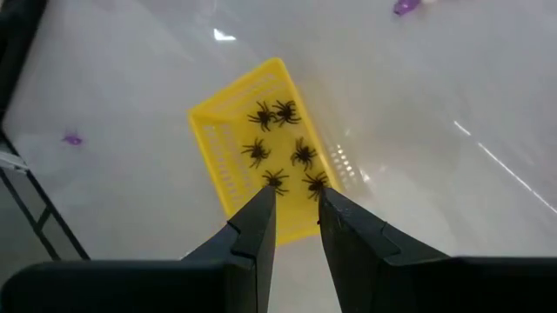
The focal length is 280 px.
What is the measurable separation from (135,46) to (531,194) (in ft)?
1.499

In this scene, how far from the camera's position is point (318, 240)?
0.984 ft

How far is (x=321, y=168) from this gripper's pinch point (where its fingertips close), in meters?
0.180

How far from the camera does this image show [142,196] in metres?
0.400

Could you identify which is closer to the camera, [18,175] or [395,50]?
[395,50]

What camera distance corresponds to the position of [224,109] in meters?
0.293

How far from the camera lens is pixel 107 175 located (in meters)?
0.426

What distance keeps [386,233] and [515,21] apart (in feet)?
0.809

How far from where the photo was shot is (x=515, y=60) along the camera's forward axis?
21.8cm

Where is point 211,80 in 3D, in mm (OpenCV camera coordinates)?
(-75, -88, 333)

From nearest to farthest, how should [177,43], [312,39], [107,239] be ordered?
[312,39] → [177,43] → [107,239]

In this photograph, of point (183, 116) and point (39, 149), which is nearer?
point (183, 116)

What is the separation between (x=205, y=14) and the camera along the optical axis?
327 millimetres

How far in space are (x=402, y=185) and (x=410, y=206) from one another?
0.020 meters

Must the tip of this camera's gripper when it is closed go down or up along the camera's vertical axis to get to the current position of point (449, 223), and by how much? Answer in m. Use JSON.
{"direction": "down", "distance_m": 0.042}

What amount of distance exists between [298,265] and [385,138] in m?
0.165

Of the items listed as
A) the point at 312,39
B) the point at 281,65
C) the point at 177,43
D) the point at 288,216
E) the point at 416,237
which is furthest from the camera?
the point at 177,43

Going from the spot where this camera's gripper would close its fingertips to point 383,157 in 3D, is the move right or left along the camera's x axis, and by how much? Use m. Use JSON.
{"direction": "right", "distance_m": 0.090}

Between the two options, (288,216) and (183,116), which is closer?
(288,216)

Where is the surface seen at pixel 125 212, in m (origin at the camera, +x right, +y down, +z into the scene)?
(-0.223, 0.085, 0.418)

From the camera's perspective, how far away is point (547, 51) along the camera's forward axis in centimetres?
21.0

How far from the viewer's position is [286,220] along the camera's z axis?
11.99 inches

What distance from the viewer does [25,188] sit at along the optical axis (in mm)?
527

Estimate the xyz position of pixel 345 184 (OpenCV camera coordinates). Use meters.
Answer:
(0.070, 0.029, 0.282)

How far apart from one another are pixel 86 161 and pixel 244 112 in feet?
0.996

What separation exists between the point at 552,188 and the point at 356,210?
9.19 inches

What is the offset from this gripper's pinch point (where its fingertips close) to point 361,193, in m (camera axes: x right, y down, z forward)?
(0.073, 0.019, 0.168)
